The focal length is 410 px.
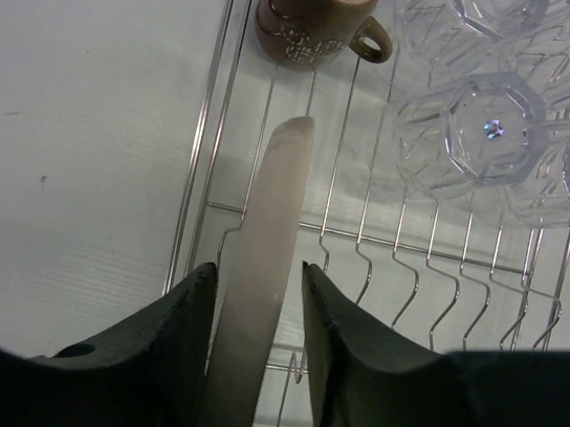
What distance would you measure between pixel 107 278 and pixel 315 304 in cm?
23.9

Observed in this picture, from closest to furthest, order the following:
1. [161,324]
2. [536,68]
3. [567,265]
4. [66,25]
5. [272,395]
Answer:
[161,324] < [536,68] < [66,25] < [272,395] < [567,265]

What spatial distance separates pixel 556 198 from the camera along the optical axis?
0.248 m

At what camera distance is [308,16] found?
0.737 ft

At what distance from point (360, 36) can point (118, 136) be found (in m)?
0.179

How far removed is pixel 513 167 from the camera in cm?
23.6

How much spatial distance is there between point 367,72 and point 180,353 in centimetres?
29.5

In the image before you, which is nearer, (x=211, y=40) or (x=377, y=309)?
(x=211, y=40)

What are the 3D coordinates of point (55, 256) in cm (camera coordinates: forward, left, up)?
(28.4, 16.3, -3.1)

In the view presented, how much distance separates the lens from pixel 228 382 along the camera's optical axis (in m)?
0.109

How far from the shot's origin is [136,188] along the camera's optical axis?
0.294 metres

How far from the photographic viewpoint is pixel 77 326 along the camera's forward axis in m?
0.289

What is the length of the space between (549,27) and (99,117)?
29.8 cm

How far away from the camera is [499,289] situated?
1.209 ft

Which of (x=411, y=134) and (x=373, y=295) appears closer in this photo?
(x=411, y=134)

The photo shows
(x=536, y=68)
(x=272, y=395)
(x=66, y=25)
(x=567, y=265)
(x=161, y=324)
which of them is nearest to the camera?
(x=161, y=324)

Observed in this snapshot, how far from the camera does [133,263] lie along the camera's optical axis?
296 mm

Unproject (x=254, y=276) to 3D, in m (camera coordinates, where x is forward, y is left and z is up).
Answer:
(0.121, 0.009, -0.019)

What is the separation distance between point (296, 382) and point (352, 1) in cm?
27.3

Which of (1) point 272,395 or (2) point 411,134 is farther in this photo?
(1) point 272,395

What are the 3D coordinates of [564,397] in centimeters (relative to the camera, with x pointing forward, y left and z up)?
(3.1, -2.2, -1.4)

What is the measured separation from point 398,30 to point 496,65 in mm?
68

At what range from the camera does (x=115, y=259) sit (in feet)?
0.962
